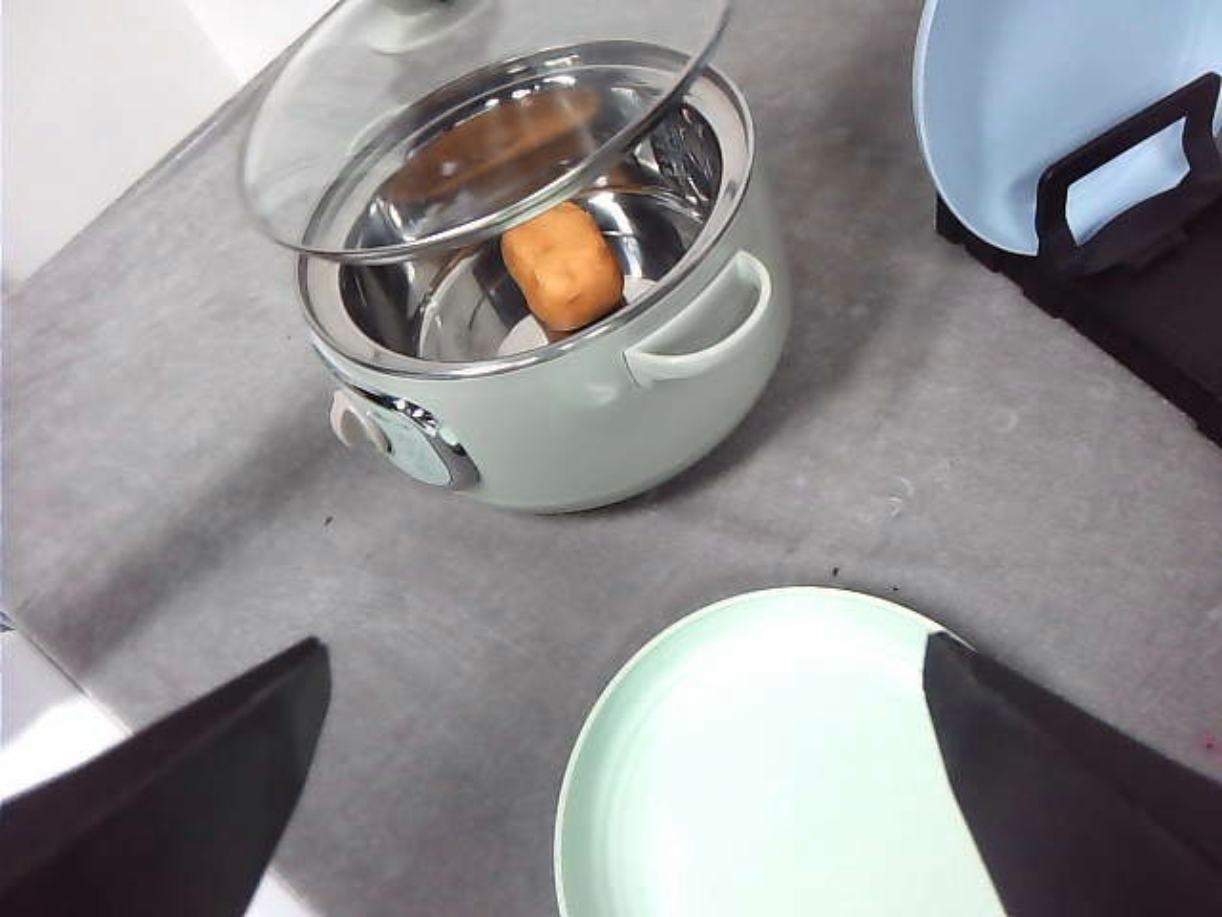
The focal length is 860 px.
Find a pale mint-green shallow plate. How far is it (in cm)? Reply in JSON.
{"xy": [764, 784], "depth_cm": 36.2}
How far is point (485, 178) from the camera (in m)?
0.50
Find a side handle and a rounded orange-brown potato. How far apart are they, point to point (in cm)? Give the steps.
Side handle: at (701, 325), depth ≈ 37.6 cm
Rounded orange-brown potato: at (564, 264), depth ≈ 44.3 cm
Gap in the image plane ≈ 7.7 cm
Depth gap = 44.3 - 37.6 = 6.7 cm
Straight-line distance = √(gap in the image plane² + depth gap²) = √(7.7² + 6.7²) = 10.2 cm
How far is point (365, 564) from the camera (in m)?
0.49
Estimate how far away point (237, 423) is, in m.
0.59
